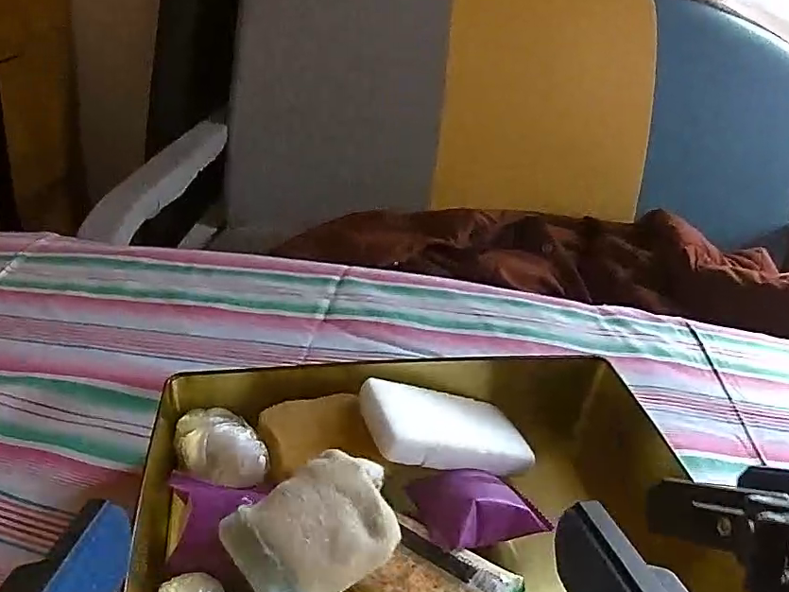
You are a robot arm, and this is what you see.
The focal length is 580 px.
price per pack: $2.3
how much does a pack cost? a pack costs $2.3.
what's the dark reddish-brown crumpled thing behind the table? it looks like a bunched-up piece of fabric.
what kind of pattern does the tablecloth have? the tablecloth has a striped pattern.
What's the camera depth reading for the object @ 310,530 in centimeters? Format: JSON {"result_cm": 23.4}
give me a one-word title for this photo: assortment
